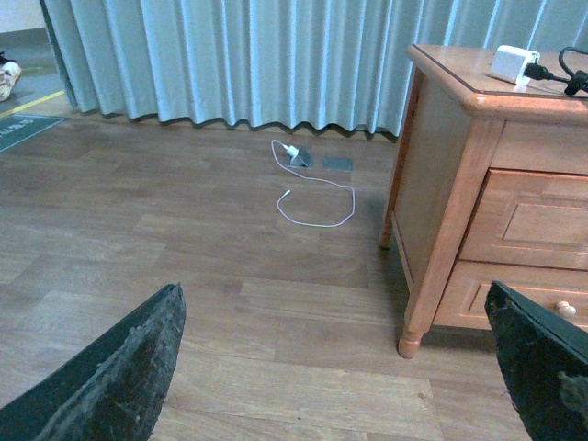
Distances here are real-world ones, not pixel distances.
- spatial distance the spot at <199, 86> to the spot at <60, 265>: 1065 mm.
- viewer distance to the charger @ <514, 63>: 444 mm.
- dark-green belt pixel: Dark-green belt not found.
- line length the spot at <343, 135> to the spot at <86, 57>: 1201 mm.
